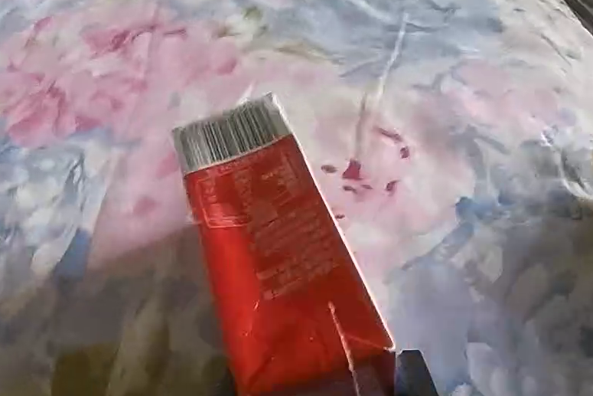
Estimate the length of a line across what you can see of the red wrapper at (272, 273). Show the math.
True span ≈ 3.0 cm
Opposite edges: (214, 296), (346, 245)
Span in the image = √((346 - 214)² + (296 - 245)²) = 142 px
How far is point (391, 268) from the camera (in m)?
0.159
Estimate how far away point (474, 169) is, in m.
0.194
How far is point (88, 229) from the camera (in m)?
0.159
